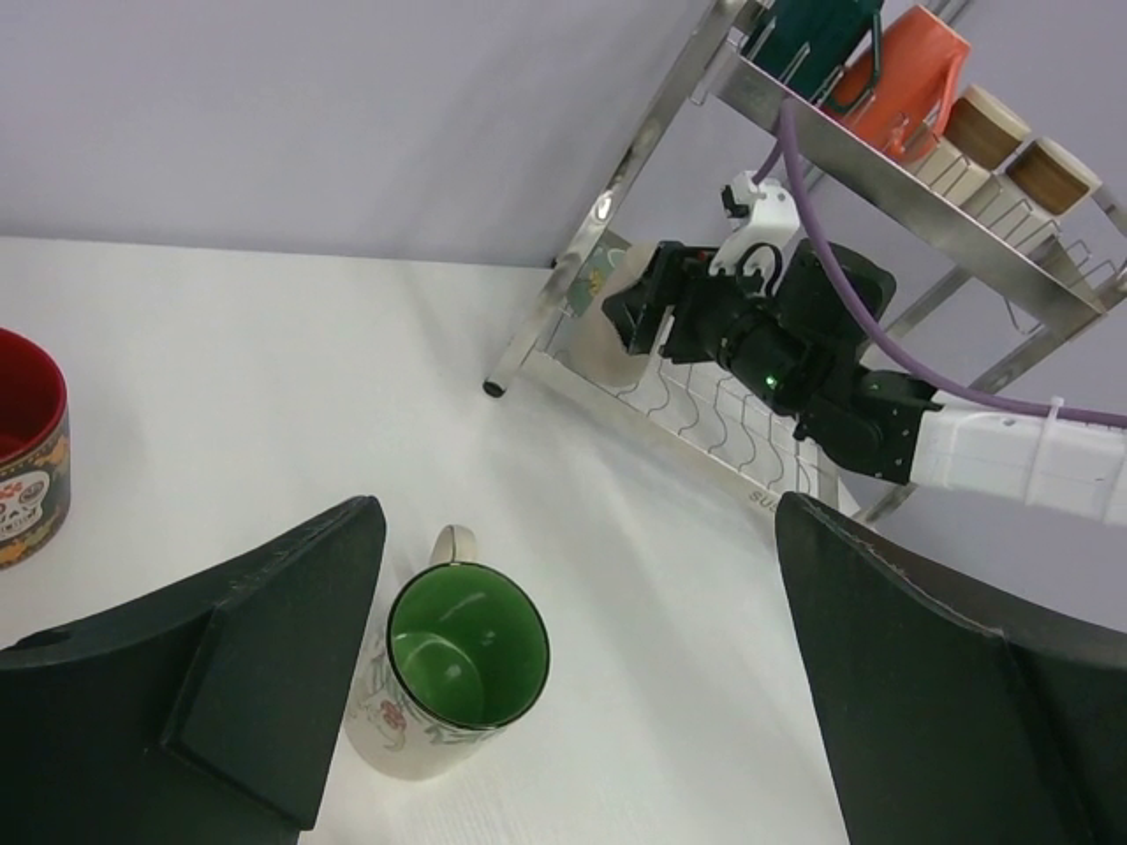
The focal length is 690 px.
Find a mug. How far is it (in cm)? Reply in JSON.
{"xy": [455, 664], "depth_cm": 49.1}
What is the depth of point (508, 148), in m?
0.703
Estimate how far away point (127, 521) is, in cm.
45.4
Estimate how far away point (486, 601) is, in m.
0.451
